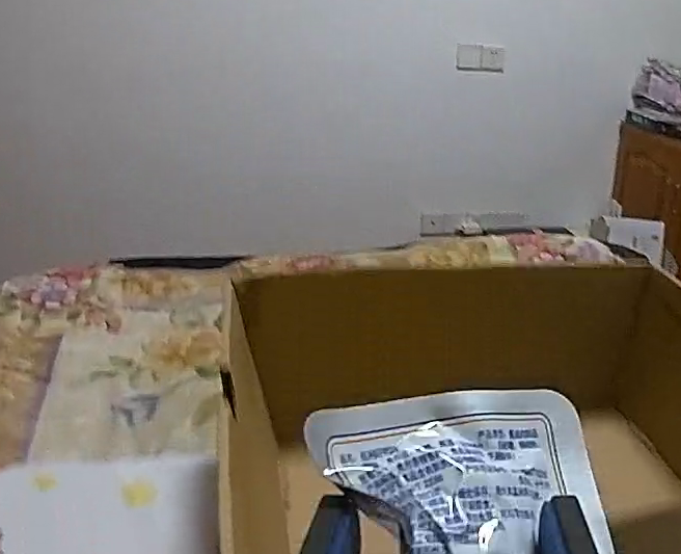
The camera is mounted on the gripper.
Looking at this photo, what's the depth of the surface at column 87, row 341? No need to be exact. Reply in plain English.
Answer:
The camera sees the surface at column 87, row 341 at a depth of 1.09m.
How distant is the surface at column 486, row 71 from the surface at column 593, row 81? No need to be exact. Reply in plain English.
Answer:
A string stretched from the surface at column 593, row 81 to the surface at column 486, row 71 would measure 0.43m.
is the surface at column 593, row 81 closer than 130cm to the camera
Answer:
nope
